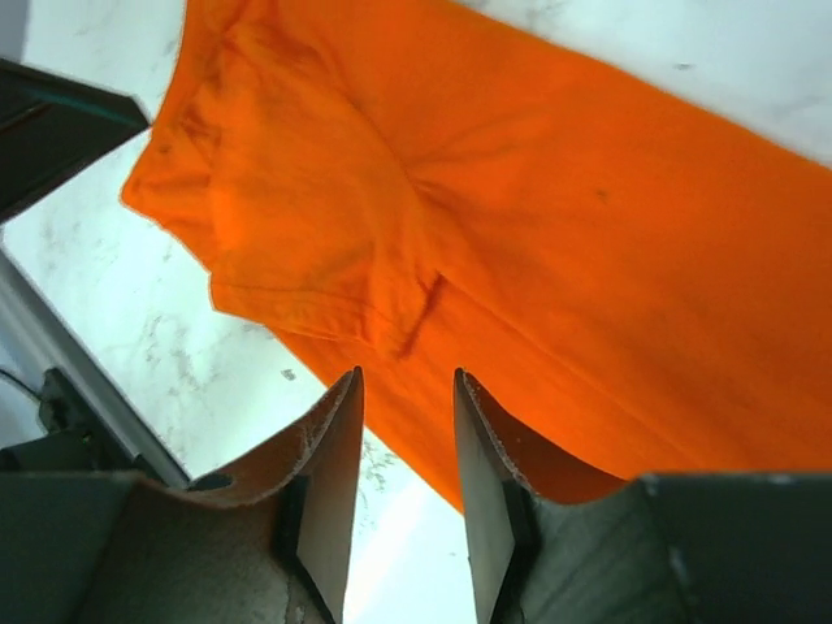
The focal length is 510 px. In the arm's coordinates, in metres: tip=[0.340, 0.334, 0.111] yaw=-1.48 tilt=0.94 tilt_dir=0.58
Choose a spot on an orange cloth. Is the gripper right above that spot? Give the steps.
Orange cloth: at (408, 185)
Spot straight below the gripper: (522, 346)
Offset right in the picture ~ -0.053 m
Offset up in the picture ~ 0.075 m
Picture right, in the arm's axes = (cos(yaw), sin(yaw)) = (cos(-1.48), sin(-1.48)) = (0.091, -0.996)
Picture up, in the arm's axes = (-sin(yaw), cos(yaw)) = (0.996, 0.091)
Move = offset right * picture right + offset up * picture up = -0.053 * (0.091, -0.996) + 0.075 * (0.996, 0.091) = (0.070, 0.060) m
New position = tip + move = (0.340, 0.334) + (0.070, 0.060) = (0.410, 0.394) m
Length of the move = sqrt(0.070**2 + 0.060**2) = 0.092 m
Lined up (within 0.02 m)? 0.092 >= 0.02, so no
